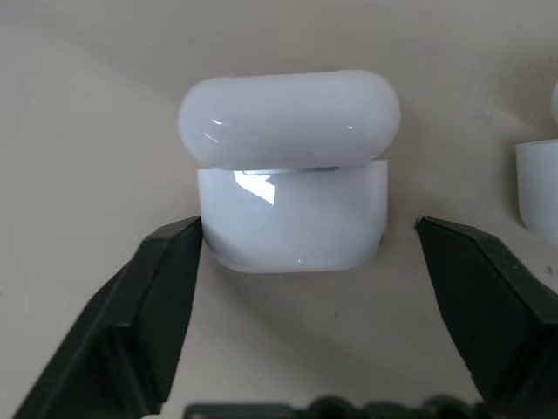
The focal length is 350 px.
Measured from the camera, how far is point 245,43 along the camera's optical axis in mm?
90

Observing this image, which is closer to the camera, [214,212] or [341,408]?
[341,408]

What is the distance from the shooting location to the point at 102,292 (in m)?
0.065

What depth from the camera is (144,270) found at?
67 mm

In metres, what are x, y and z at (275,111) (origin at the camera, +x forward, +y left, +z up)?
(0.069, 0.001, 0.020)

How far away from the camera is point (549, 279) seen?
0.309 feet

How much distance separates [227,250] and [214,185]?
1.7 centimetres

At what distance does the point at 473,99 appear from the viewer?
0.297 ft

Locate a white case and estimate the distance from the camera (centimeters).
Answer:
(292, 209), 8.4 centimeters

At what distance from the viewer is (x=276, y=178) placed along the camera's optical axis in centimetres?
8.3

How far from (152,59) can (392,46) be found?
65 mm

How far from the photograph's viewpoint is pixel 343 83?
0.069 m

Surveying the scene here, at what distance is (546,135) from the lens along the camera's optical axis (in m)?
0.090

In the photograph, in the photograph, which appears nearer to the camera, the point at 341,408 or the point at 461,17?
the point at 341,408

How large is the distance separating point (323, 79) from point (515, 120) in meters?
0.058

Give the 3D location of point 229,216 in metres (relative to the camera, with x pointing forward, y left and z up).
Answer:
(0.086, 0.012, -0.001)

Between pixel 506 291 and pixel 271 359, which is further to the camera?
pixel 271 359

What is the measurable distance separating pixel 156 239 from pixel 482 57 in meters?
0.094
